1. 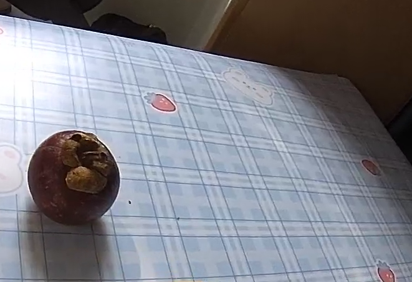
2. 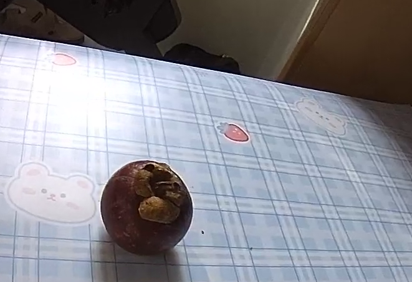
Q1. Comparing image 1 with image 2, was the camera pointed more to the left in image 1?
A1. no

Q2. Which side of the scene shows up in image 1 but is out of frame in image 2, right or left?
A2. right

